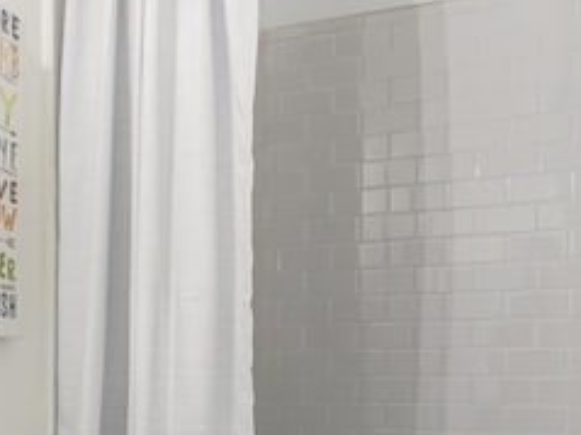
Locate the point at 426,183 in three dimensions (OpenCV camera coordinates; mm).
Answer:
(365, -90, 2585)

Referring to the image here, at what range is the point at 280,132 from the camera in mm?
2706

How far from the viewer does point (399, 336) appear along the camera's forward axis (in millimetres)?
2550

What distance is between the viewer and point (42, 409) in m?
1.76

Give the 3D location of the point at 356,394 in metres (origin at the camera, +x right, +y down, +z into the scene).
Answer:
(0.18, 0.51, 2.55)

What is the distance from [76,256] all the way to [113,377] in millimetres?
271

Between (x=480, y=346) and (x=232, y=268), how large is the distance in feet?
3.35

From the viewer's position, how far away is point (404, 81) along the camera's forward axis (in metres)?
2.63

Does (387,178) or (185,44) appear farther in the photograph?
(387,178)

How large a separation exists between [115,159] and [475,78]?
1.18m

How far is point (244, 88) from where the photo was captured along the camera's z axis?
5.78 ft

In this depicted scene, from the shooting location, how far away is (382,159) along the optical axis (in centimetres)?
262

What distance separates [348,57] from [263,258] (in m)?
0.64

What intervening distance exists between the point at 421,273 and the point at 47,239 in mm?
1161

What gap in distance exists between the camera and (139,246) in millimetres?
1723

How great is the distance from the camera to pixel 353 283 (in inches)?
103

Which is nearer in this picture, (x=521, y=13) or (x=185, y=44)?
(x=185, y=44)

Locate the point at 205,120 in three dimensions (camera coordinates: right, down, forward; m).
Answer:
(-0.17, -0.19, 1.73)

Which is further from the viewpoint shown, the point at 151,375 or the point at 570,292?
the point at 570,292

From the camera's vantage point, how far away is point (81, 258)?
1765 millimetres

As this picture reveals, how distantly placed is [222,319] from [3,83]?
641 millimetres
